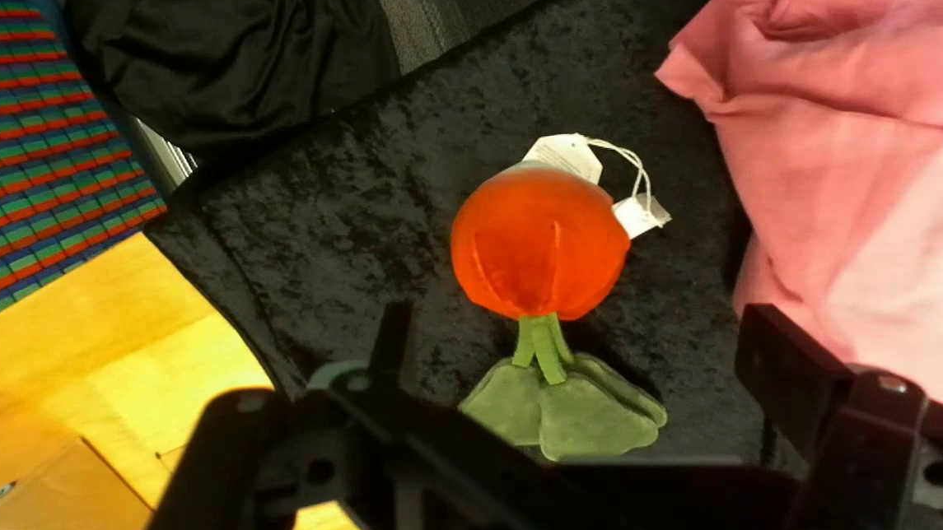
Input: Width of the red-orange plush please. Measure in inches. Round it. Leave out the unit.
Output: 3
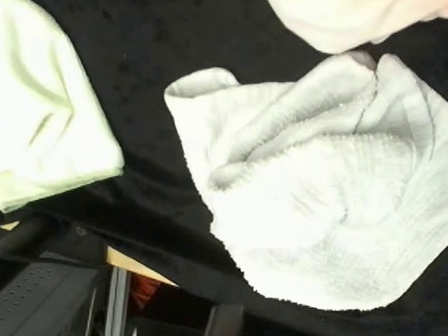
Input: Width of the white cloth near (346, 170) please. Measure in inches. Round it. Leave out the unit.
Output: 7
